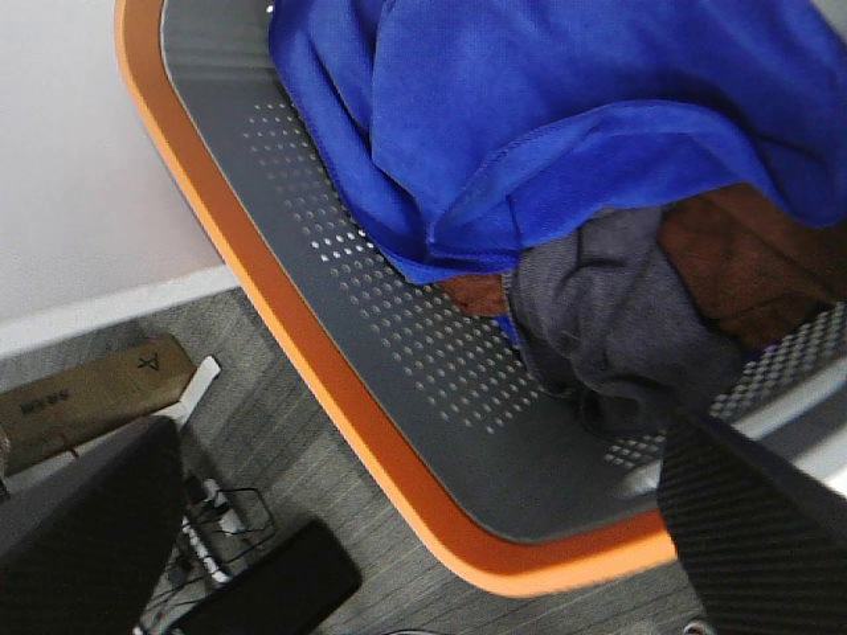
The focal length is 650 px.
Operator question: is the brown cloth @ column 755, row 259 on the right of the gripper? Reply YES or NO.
YES
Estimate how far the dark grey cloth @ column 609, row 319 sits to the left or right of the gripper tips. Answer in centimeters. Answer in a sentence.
The left/right displacement of the dark grey cloth @ column 609, row 319 relative to the tool tip is 10.6cm right.
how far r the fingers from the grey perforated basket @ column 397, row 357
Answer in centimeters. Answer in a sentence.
Distance from the claw tips to the grey perforated basket @ column 397, row 357 is estimated at 24.6cm.
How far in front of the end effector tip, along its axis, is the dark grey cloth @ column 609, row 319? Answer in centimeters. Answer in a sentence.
Projected onto the approach axis, the distance from the fingertips to the dark grey cloth @ column 609, row 319 comes to 22.4cm.
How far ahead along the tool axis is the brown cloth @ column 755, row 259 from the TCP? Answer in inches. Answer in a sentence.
The forward offset of the brown cloth @ column 755, row 259 from the gripper's fingertips along the gripper's pointing direction is 8.1in.
